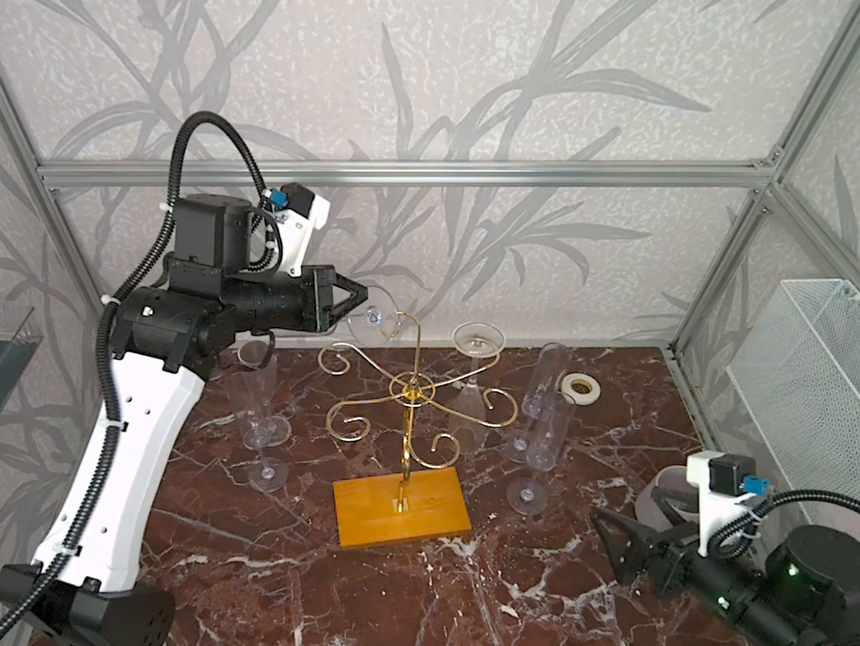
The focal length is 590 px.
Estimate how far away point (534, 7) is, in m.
0.809
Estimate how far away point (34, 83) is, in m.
0.871
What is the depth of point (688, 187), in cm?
101.5
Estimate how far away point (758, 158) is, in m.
0.959
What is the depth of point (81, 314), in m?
1.145
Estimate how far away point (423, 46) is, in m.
0.843
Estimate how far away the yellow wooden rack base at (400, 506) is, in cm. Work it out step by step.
Endpoints: (336, 514), (464, 497)
Actual size: about 21.5 cm
Size in pixels = sqrt((464 - 336)^2 + (514 - 497)^2) = 129 px
Depth = focal length * actual size / size in pixels = 590 * 21.5 / 129 = 98.3 cm
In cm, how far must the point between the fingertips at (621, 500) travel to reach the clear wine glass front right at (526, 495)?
36.0
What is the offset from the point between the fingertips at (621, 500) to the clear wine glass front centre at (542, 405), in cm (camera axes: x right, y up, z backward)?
1.6, 9.8, -35.5
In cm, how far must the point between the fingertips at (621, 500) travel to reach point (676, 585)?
10.6
